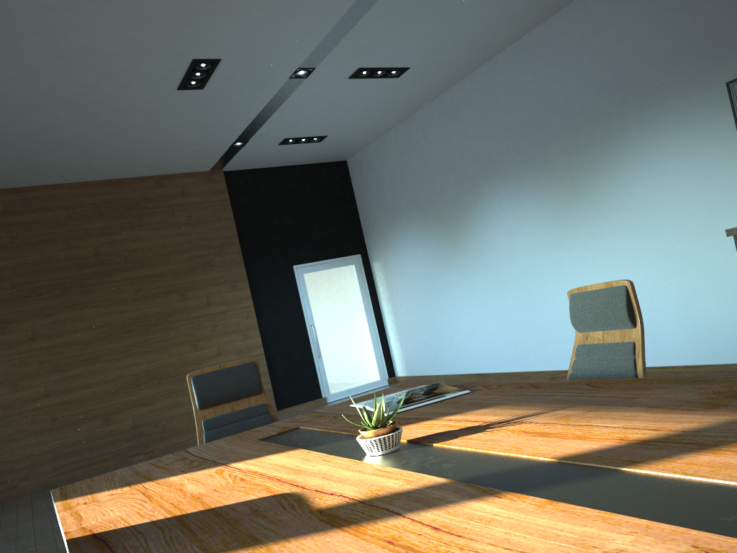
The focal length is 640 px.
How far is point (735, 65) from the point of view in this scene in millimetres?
5000

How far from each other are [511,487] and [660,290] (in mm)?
5219

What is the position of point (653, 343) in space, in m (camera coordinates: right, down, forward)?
(2.74, 0.36, 6.12)

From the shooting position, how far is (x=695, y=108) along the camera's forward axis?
5.34 metres

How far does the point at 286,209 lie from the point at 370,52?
3.87m

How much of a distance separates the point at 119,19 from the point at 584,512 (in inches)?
191

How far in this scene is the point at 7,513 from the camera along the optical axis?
6669mm

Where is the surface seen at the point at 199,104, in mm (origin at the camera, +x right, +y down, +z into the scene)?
(-1758, -2094, 6613)

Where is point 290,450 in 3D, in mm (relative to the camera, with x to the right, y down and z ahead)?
(-283, 524, 2314)

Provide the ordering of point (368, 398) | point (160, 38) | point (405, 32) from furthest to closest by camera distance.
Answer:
point (405, 32), point (160, 38), point (368, 398)

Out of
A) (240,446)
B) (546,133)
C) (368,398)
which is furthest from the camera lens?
(546,133)

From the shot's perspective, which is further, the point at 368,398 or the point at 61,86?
the point at 61,86

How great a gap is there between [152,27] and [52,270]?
4.28 m

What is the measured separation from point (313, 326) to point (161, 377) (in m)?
2.39

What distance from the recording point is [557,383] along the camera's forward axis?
96.1 inches

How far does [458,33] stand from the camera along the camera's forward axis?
631 centimetres

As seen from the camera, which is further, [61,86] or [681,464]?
[61,86]

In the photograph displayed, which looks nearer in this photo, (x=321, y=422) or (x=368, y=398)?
(x=321, y=422)

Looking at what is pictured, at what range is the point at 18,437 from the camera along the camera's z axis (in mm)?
7669

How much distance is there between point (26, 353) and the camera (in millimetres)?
7810

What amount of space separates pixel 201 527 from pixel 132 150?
691cm

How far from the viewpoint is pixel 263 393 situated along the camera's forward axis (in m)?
3.55

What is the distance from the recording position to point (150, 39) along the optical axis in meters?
5.05
